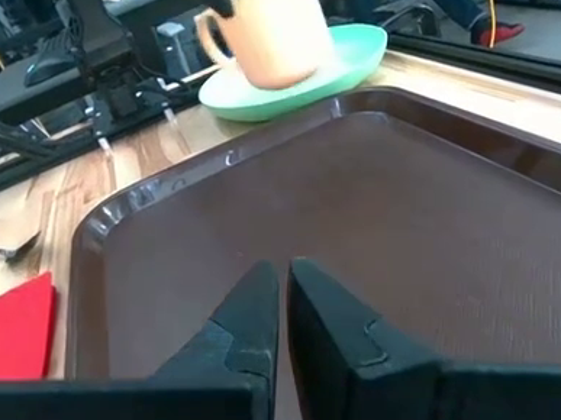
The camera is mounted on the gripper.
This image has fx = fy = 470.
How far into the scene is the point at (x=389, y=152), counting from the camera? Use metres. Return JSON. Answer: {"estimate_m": 0.43}
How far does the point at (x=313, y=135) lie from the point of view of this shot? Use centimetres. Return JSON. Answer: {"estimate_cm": 51}
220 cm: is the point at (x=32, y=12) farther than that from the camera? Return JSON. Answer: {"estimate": true}
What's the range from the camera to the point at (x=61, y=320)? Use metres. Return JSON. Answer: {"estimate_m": 0.38}
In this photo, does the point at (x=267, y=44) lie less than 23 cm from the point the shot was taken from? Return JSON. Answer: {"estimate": false}
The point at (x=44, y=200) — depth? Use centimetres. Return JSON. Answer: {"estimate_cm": 59}
